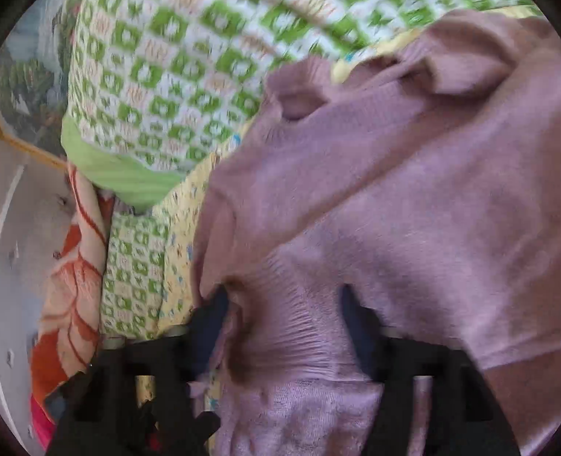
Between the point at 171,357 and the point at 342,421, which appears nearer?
the point at 171,357

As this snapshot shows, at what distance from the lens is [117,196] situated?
1.678 ft

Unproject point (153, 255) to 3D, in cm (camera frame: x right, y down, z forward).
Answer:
(-29.3, 6.3, 46.2)

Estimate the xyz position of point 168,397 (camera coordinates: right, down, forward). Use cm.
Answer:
(-3.2, 4.8, 4.5)

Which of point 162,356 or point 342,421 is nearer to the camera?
point 162,356

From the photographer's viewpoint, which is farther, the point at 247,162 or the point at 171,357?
the point at 247,162

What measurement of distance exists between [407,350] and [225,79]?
28.2 cm

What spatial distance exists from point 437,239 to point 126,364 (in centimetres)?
14.6

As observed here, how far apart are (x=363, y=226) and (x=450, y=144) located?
70 millimetres

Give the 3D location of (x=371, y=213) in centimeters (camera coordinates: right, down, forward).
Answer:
(5.0, -0.8, 11.8)

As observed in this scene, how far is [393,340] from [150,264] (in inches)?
20.54

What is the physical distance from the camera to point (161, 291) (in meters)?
0.461

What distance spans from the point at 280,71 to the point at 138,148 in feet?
0.958

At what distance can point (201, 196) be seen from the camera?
0.347 meters

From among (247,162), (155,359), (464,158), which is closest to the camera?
(155,359)

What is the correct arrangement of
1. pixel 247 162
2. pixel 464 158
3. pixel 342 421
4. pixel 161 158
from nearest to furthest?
pixel 464 158, pixel 342 421, pixel 247 162, pixel 161 158

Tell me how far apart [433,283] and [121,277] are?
589 millimetres

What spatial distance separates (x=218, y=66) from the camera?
19.3cm

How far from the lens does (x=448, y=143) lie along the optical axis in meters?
0.090

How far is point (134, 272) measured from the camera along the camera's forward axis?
450 millimetres

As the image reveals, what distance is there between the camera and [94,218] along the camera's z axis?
1.419 feet

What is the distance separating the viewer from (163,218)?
0.487 m

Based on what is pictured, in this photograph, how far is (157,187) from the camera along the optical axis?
451 mm
